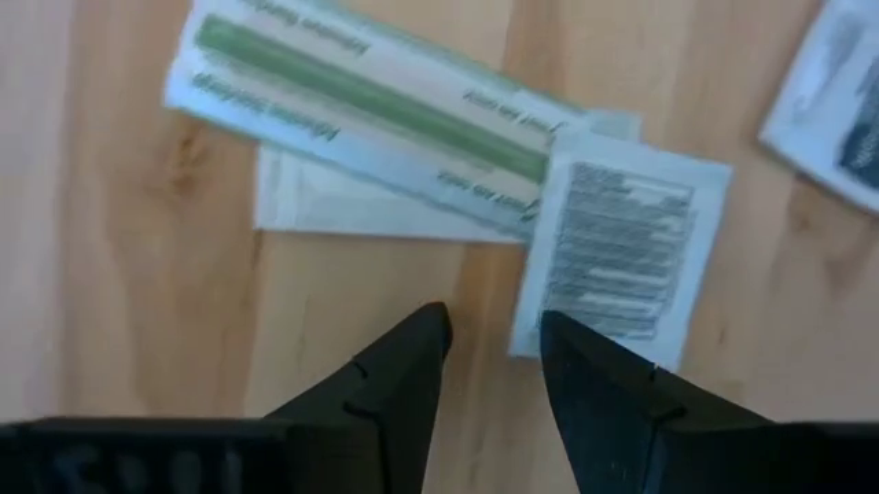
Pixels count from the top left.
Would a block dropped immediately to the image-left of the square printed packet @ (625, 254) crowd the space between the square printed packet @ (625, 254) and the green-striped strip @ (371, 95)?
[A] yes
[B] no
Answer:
A
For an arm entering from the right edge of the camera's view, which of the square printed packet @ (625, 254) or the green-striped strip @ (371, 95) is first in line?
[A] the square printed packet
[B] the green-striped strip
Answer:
A
